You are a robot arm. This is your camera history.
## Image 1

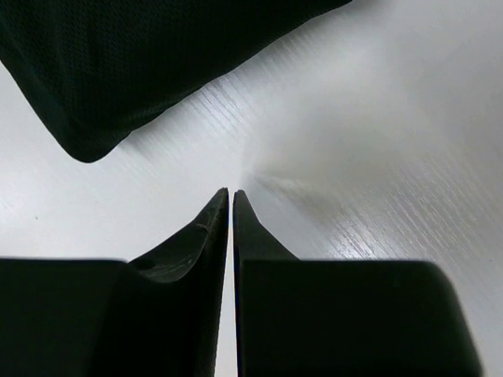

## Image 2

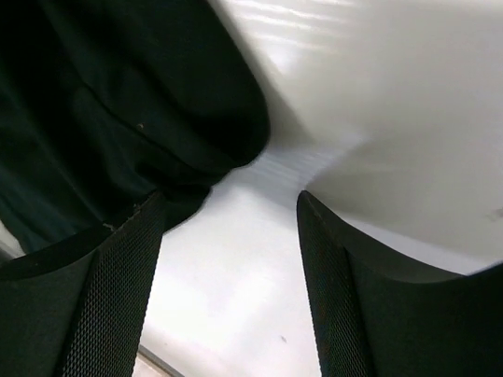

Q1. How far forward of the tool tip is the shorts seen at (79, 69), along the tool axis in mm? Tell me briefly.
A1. 54 mm from the fingertips.

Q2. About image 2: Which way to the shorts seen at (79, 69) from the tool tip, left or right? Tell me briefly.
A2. Going by the photo, left.

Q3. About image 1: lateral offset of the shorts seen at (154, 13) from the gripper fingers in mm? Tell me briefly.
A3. 25 mm left, approximately.

